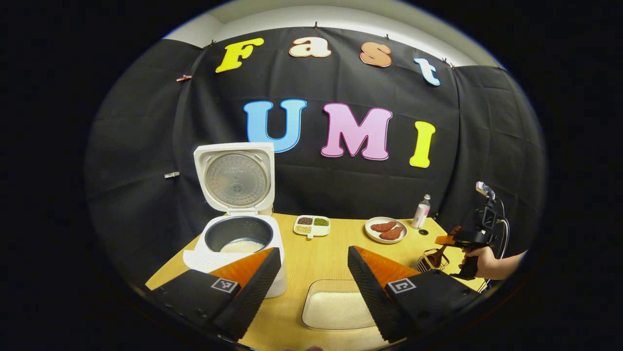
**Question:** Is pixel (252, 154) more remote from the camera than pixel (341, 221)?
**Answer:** No.

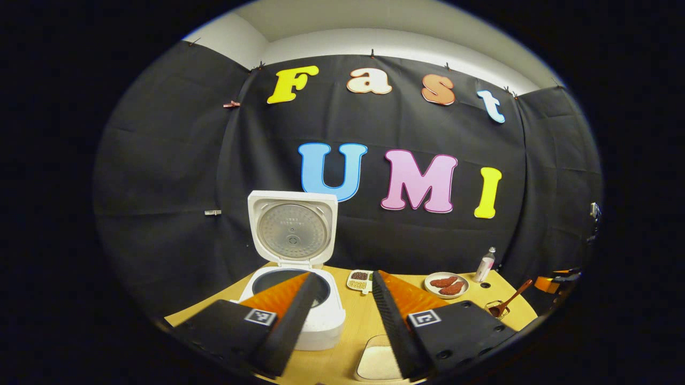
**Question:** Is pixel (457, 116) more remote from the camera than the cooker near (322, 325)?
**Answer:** Yes.

